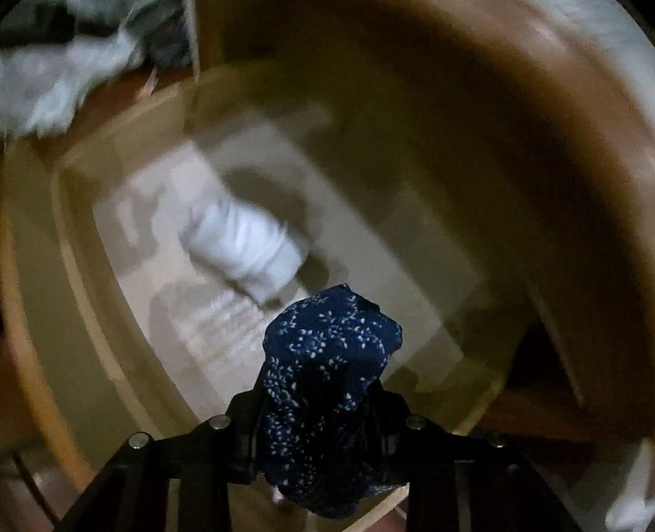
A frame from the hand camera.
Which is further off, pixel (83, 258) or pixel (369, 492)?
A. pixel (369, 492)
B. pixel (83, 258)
B. pixel (83, 258)
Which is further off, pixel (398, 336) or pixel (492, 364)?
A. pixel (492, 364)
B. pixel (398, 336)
A. pixel (492, 364)
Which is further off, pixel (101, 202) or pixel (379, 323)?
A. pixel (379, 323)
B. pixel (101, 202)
B. pixel (101, 202)
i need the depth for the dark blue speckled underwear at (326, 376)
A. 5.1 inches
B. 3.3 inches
B. 3.3 inches
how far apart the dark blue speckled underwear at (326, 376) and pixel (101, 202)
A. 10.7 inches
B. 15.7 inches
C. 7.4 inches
A. 10.7 inches
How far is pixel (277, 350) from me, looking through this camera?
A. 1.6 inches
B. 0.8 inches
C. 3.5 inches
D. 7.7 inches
C. 3.5 inches
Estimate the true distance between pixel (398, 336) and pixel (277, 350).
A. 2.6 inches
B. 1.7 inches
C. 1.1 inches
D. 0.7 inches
B. 1.7 inches
